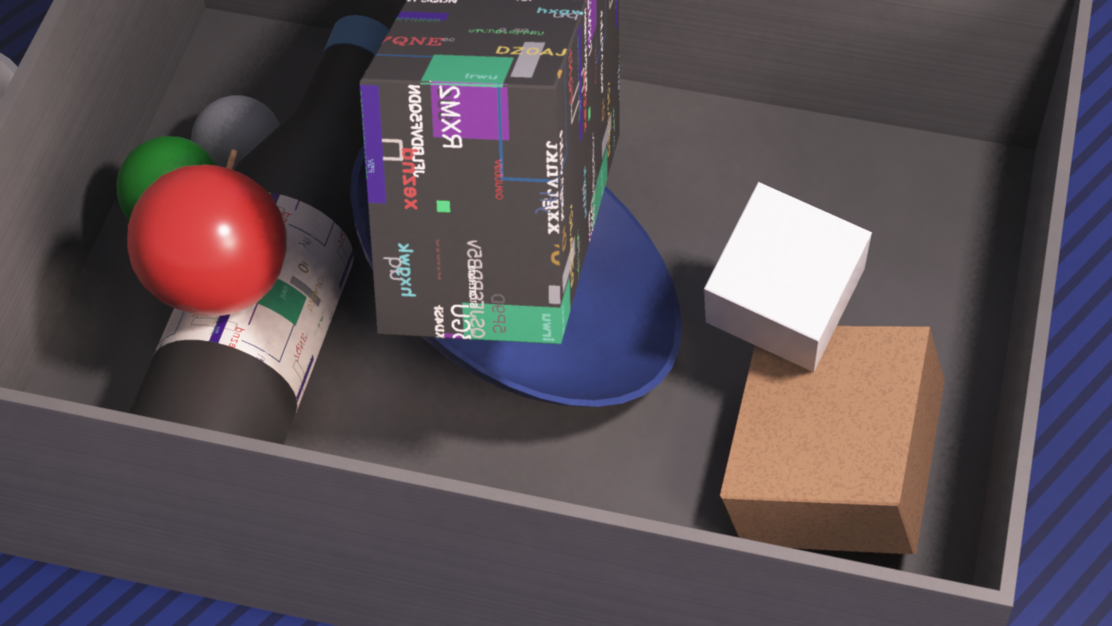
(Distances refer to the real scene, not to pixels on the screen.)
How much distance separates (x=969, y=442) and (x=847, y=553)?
7.3cm

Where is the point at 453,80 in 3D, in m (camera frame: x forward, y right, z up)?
(0.673, -0.033, 0.076)

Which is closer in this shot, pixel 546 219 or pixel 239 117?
pixel 546 219

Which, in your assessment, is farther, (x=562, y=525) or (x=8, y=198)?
(x=8, y=198)

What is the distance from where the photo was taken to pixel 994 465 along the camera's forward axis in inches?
31.56

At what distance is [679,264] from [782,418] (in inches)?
4.58

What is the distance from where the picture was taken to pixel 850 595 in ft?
2.222

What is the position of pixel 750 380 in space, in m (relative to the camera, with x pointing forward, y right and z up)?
(0.810, 0.076, -0.027)

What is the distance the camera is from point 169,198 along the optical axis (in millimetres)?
761

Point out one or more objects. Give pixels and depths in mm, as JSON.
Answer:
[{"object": "box", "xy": [488, 163], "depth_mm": 684}]

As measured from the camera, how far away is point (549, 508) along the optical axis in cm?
68.2

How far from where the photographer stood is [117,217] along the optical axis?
2.975 feet

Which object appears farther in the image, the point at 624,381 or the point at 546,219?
the point at 624,381

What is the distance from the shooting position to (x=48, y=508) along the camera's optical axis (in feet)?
2.529

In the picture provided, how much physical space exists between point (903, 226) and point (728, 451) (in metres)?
0.140

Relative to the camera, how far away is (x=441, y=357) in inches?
33.87

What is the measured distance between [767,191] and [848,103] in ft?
0.541

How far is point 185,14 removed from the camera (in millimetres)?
955
